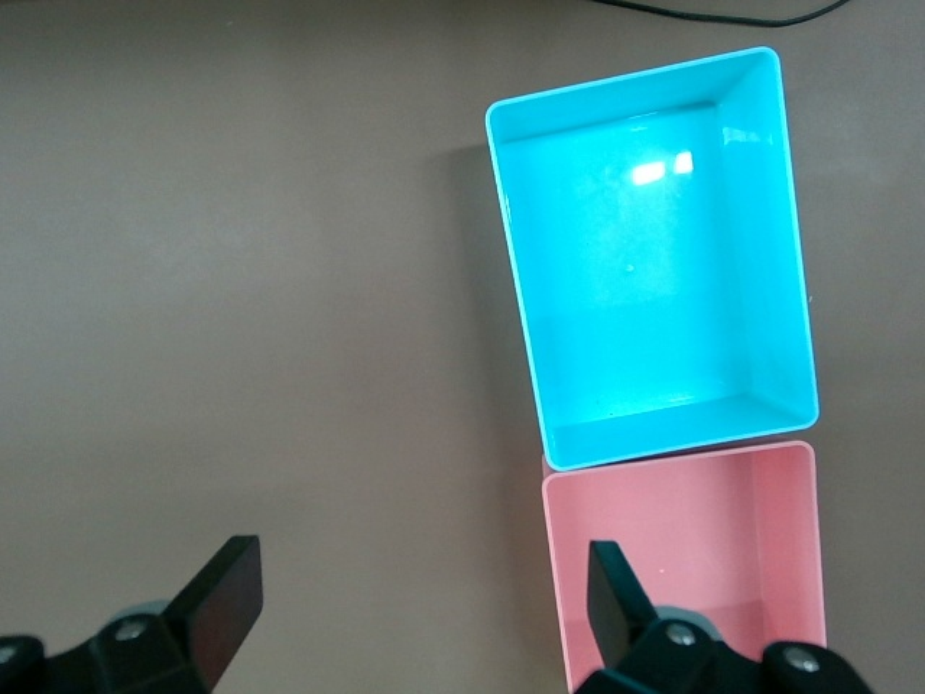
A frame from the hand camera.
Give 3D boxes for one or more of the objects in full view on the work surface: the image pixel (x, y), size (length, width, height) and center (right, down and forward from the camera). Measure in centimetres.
- blue plastic bin: [651, 219]; [32.5, 23.7, 9.2]; [16.9, -7.3, 52.1] cm

